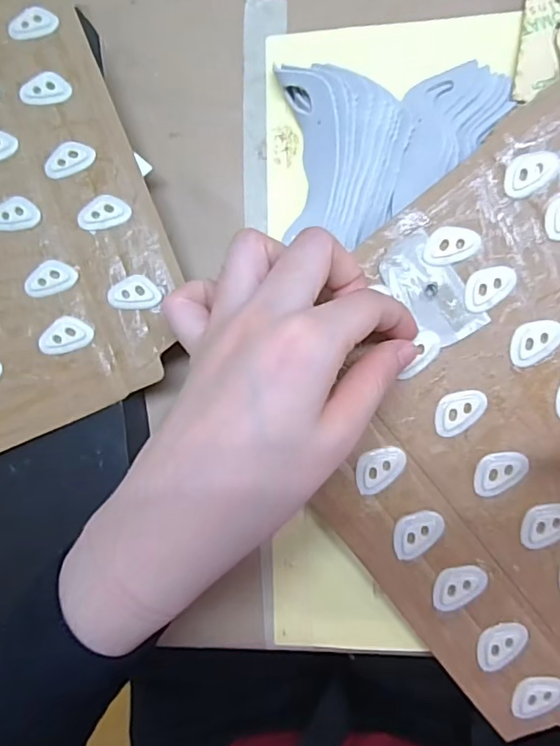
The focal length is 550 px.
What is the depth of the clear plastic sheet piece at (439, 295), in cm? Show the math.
Endpoints: (394, 245), (466, 338)
True size ~ 5.3 cm
Apparent size = sqrt((466 - 394)**2 + (338 - 245)**2) = 118 px
Depth = focal length * true size / apparent size = 550 * 5.3 / 118 = 24.7 cm
